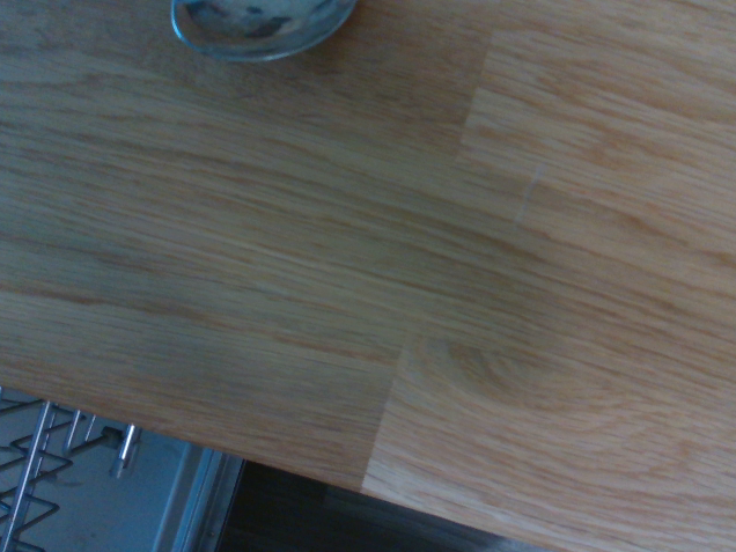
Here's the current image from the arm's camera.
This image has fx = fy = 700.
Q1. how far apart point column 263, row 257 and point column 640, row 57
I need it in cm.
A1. 13.6

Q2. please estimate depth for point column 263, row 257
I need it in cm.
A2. 23.3

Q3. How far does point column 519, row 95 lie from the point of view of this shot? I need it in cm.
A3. 22.5

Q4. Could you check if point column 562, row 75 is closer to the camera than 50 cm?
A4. Yes.

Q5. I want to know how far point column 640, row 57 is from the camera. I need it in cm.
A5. 22.3

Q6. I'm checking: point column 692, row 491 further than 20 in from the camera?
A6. No.

